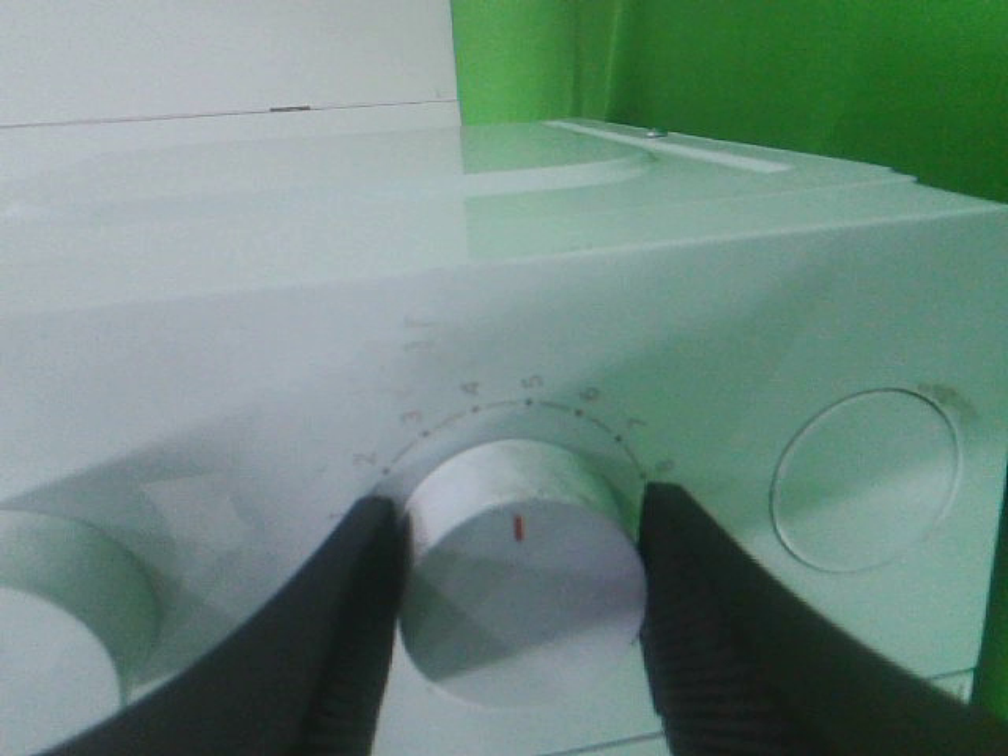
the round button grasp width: 1.4 inches
